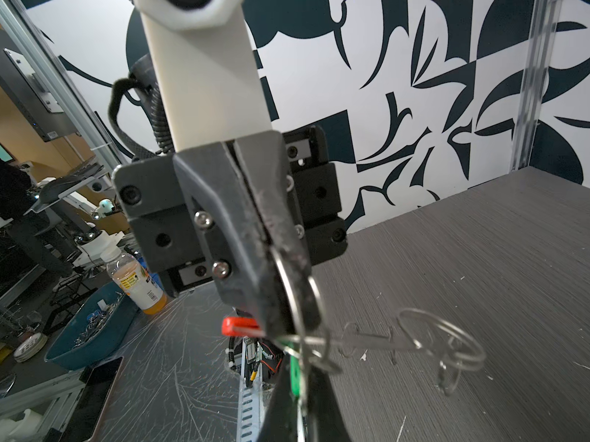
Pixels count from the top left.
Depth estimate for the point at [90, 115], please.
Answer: around 54.5 centimeters
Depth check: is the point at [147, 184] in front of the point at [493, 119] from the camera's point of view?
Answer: yes
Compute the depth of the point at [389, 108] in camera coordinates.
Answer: around 62.1 centimeters
